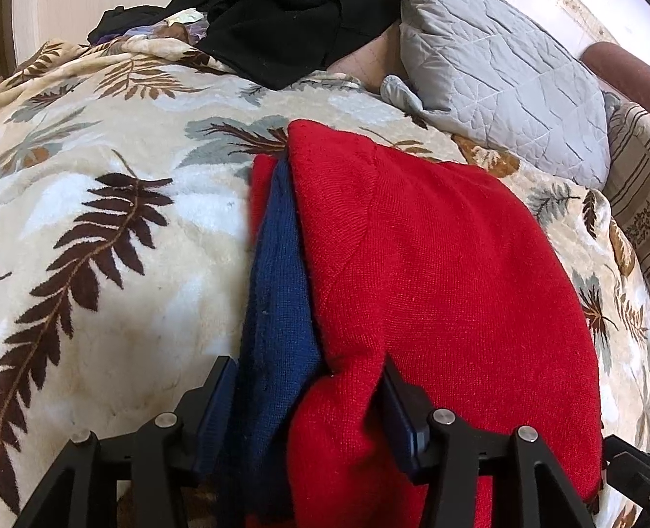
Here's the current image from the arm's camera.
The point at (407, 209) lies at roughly 147 mm from the camera.
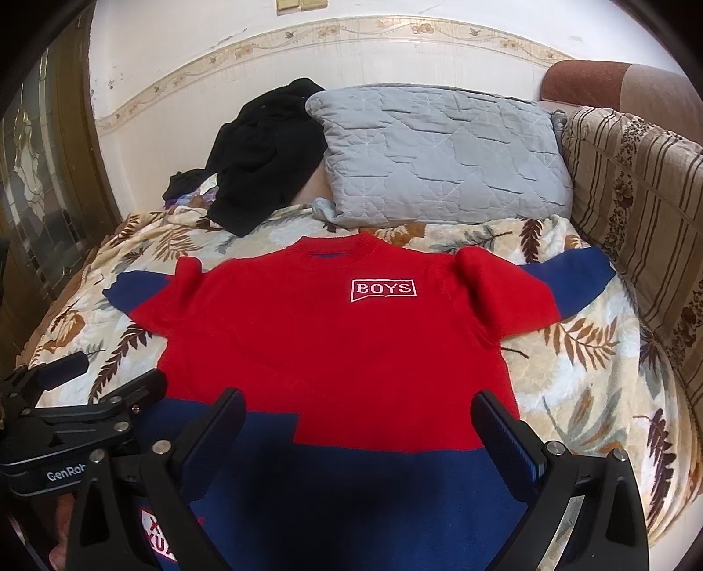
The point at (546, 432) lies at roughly 189 mm from the camera.
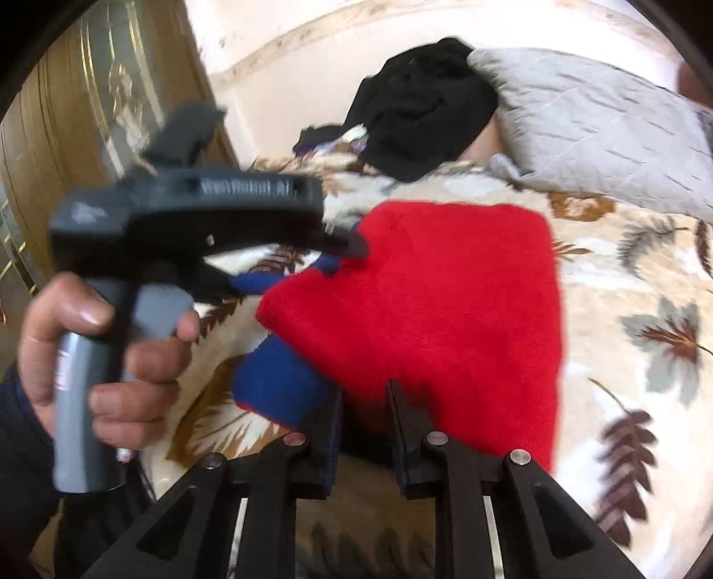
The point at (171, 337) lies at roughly 104 mm from the camera.
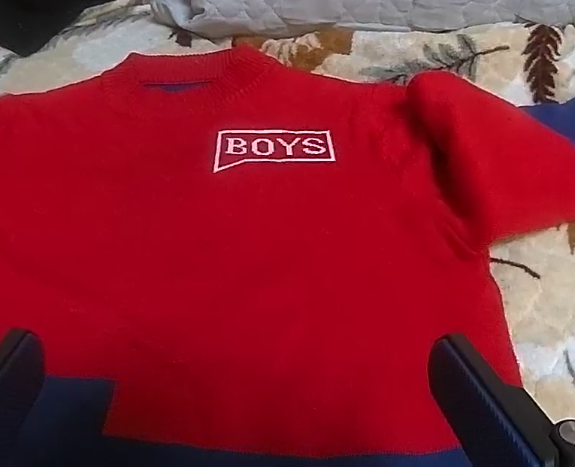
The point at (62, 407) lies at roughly 195 mm from the camera.
